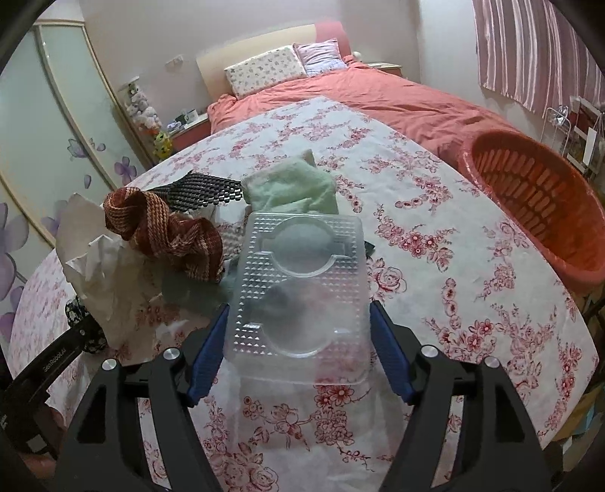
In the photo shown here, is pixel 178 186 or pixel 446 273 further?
pixel 178 186

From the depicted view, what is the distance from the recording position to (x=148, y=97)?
1466mm

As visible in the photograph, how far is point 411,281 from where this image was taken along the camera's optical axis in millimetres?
125

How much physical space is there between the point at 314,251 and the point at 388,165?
141 millimetres

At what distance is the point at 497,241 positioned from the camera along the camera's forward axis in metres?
0.122

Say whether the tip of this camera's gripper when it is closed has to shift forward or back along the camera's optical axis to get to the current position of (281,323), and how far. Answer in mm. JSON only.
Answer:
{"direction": "back", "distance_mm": 34}

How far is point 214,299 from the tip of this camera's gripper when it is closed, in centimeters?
6.0

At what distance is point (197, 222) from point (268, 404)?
0.109 m

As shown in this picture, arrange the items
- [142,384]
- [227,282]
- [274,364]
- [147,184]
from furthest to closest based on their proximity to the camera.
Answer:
[147,184]
[227,282]
[274,364]
[142,384]

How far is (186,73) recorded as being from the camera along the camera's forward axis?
1.471 metres

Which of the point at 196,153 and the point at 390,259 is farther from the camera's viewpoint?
the point at 196,153

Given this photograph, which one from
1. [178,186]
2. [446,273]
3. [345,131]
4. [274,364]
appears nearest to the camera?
[274,364]

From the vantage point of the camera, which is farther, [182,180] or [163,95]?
[163,95]

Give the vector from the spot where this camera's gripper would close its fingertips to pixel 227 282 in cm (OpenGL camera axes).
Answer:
(-5.0, 1.3, -1.7)

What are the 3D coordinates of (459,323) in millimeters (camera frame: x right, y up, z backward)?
(85, -42, -101)

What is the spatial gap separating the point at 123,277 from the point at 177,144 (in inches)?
79.59

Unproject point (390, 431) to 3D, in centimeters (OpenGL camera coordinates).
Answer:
(4.1, -8.7, -7.9)

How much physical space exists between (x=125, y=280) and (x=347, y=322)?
15.5cm

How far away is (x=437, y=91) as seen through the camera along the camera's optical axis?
993 mm

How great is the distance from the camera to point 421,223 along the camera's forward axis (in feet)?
0.489

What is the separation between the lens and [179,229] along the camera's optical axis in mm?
119

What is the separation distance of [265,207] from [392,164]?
12.7cm

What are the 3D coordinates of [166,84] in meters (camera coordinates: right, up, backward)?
(-1.235, 1.475, -1.467)

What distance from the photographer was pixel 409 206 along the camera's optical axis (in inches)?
6.36

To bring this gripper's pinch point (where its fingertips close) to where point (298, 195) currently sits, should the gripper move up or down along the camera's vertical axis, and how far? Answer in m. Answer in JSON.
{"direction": "up", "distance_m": 0.071}

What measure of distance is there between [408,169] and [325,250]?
0.452ft

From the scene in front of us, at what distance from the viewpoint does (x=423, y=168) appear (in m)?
0.185
